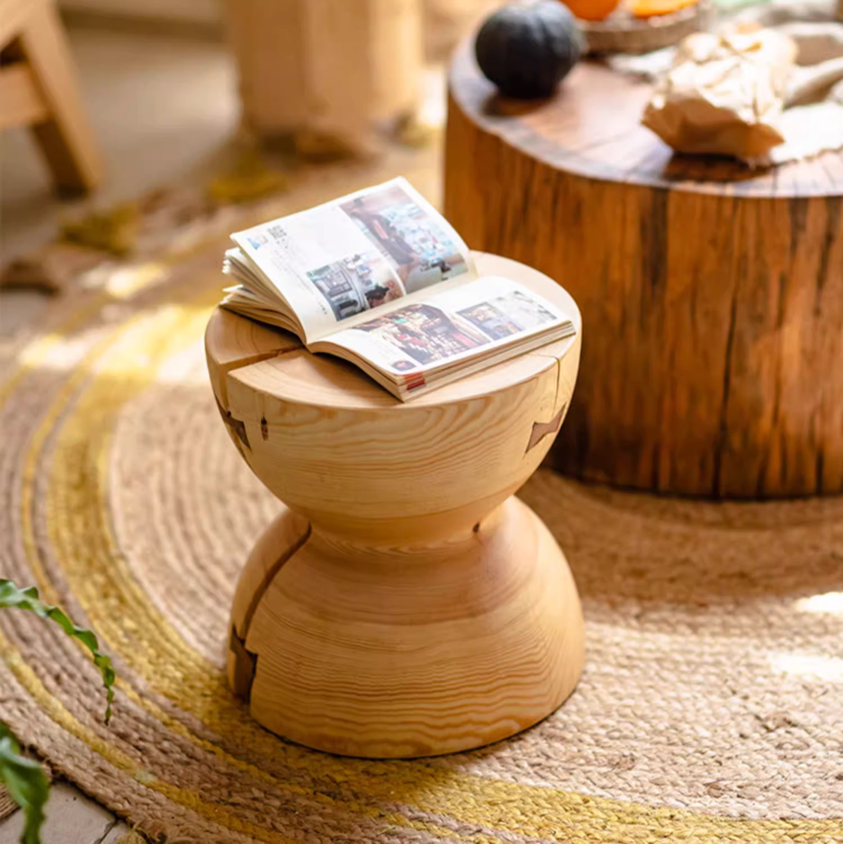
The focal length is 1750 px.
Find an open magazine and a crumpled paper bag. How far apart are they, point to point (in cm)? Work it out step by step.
Open magazine: at (386, 290), depth ≈ 155.2 cm
Crumpled paper bag: at (724, 93), depth ≈ 178.0 cm
Difference in the image plane ≈ 40.4 cm
Depth difference = 178.0 − 155.2 = 22.8 cm
Straight-line distance = √(difference in the image plane² + depth difference²) = √(40.4² + 22.8²) = 46.4 cm
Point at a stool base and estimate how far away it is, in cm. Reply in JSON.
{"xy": [406, 636], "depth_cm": 157.0}
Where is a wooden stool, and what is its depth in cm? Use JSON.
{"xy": [397, 545], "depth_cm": 155.9}
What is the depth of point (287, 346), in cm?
153.4
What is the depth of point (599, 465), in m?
1.968
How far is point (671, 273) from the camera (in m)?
1.803
